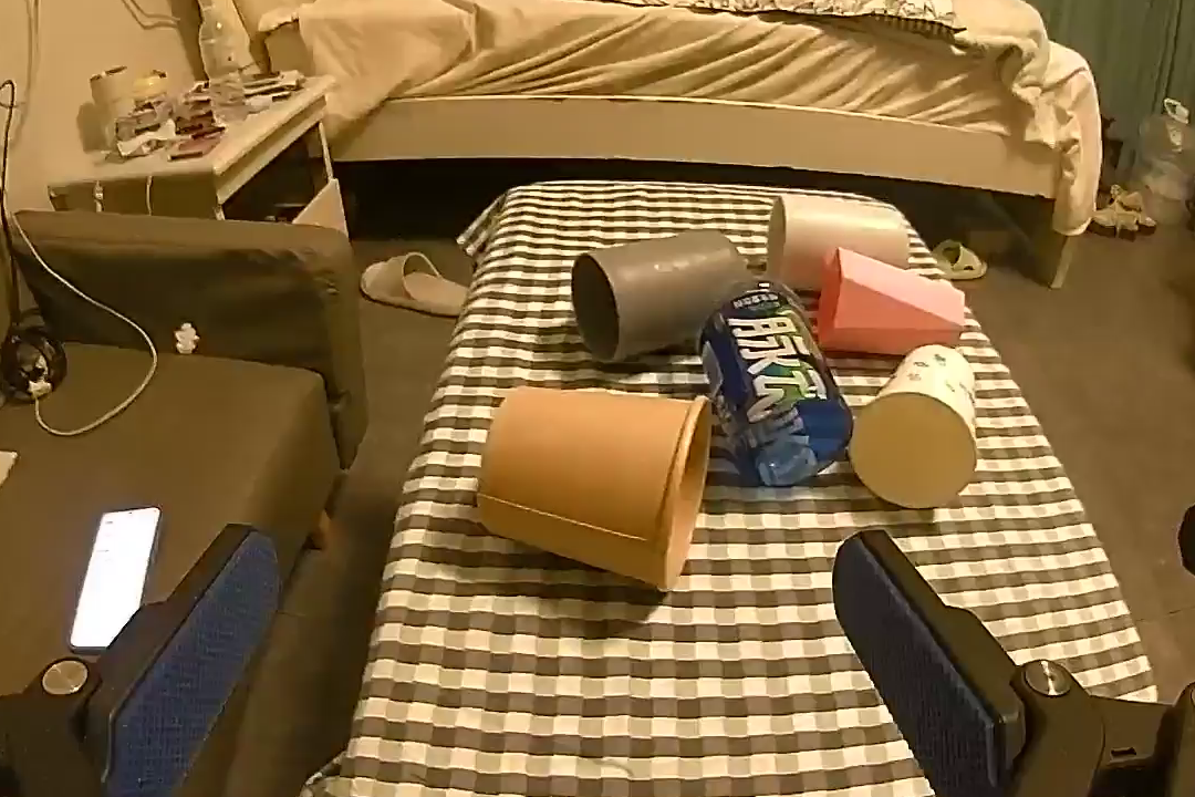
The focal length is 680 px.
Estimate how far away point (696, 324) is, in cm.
42.5
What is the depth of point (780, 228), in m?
0.472
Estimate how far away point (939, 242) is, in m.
1.521
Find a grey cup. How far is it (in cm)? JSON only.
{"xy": [651, 292], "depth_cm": 40.6}
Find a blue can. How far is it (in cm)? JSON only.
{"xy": [772, 386], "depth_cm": 32.2}
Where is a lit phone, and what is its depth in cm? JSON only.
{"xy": [113, 575], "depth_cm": 51.1}
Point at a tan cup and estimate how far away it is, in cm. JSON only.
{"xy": [595, 480], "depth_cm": 27.3}
